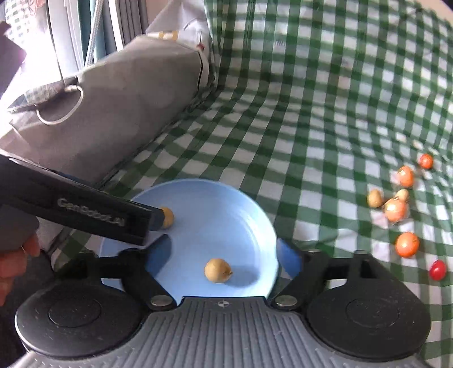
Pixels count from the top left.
The tan fruit at [217, 270] is the target. Does the grey cushion at [122, 107] need to go farther from the camera or closer to it to reach it? Answer with one word. Answer in JSON.
Answer:
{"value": "closer"}
If the grey cushion at [122, 107] stays put, which way does the light blue plate at [226, 204] go to reach it, right or left? Answer in JSON.
Answer:
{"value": "left"}
With respect to the image's vertical axis, is the light blue plate at [226, 204] displaced down or up from the grey cushion at [122, 107]? Answer in JSON.
Answer:
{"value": "down"}
Which horizontal direction does the tan fruit at [217, 270] take toward the grey cushion at [122, 107] in this image, right or left? Answer in JSON.
Answer:
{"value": "left"}
Is the tan fruit at [217, 270] under 5 cm across? Answer in JSON.
Answer:
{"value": true}
Measured from the light blue plate at [226, 204], is the tan fruit at [217, 270] up or down in the camera frame? Answer in JSON.
Answer:
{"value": "down"}
